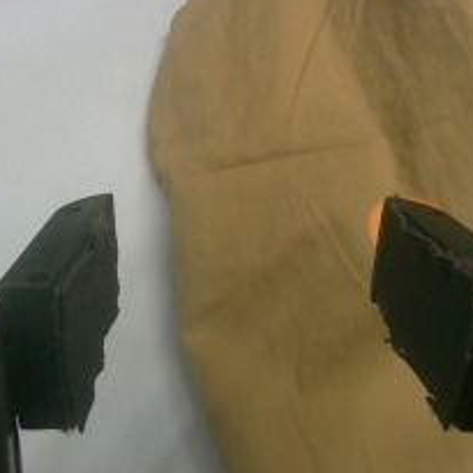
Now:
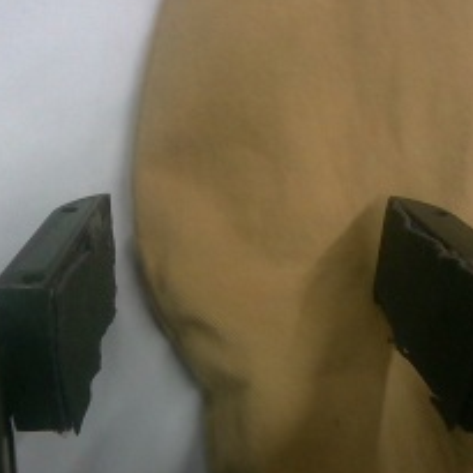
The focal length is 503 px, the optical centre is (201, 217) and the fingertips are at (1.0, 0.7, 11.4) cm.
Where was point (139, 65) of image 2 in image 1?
[154, 76]
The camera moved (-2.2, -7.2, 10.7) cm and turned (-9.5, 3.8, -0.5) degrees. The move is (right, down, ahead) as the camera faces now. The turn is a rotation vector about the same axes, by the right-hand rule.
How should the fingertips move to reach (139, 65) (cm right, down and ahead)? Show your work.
Match in image 1: (154, 76)
Lens distortion: small
Corrected for the turn = (154, 76) rotated by (9.5, -3.8, 0.5) degrees = (118, -22)
Parallax in y = -22 - 65 = -87 px
Pixels from centre = -22 - 217 = -239 px
Depth = (focal length * move down - pixels from centre * move ahead) / parallax = (503 * (-7.2) - (-239) * 10.7) / (-87) = (-3621.6 - (-2557.3)) / (-87) = -1064.3 / (-87) = 12.2 cm
Right of the camera = (x - centre x) * depth / focal length = (139 - 201) * 12.2 / 503 = -1.5 cm
Down from the camera = (y - centre y) * depth / focal length = (65 - 217) * 12.2 / 503 = -3.7 cm
From the fingertips = (right, down, depth) - fingertips = (-1.5, -3.7, 12.2) - (1.0, 0.7, 11.4) = (-2.5, -4.4, 0.8) cm
If I closed now, would that point be between the fingertips? no
